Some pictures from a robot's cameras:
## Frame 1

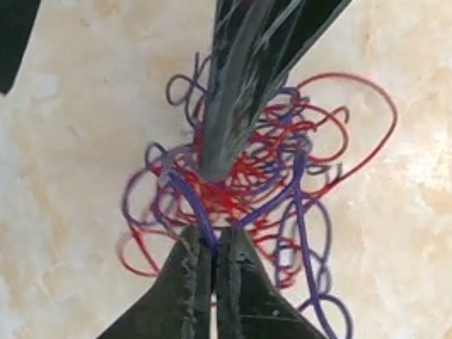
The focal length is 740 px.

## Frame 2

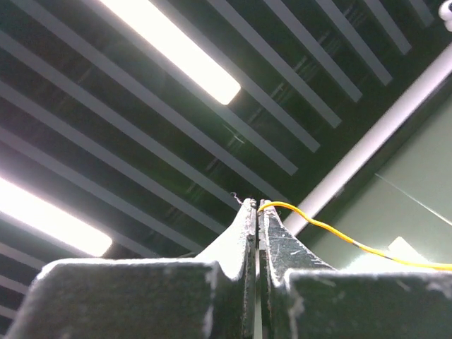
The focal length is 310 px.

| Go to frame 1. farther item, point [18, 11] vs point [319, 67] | Point [319, 67] |
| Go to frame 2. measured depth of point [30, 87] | 123 cm |
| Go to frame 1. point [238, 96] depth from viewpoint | 17 cm |
